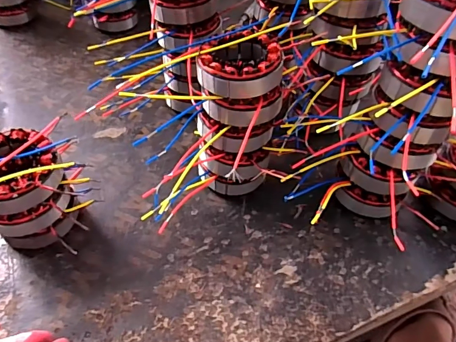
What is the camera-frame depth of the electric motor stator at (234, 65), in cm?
40.0
